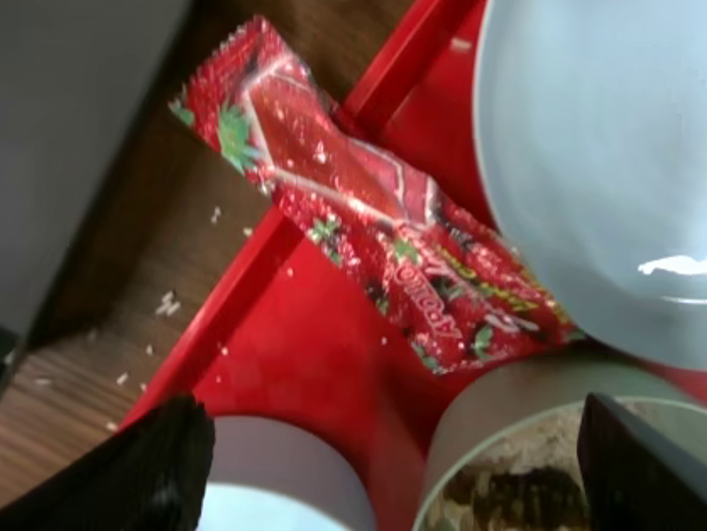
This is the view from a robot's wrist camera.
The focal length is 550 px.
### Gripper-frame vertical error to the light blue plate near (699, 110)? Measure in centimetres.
The up/down offset of the light blue plate near (699, 110) from the tool axis, in the gripper's own frame, is 3.0 centimetres up.

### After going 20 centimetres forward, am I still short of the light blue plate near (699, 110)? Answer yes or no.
No

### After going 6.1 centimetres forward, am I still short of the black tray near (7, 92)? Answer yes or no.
Yes

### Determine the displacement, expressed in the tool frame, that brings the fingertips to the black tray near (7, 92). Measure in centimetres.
The TCP reaches the black tray near (7, 92) after a tool-frame translation of 11.5 centimetres to the left, 3.7 centimetres up and 9.3 centimetres forward.

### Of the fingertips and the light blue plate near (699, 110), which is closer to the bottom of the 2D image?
The fingertips are closer to the bottom edge than the light blue plate near (699, 110).

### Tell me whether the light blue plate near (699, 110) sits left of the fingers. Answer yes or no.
No

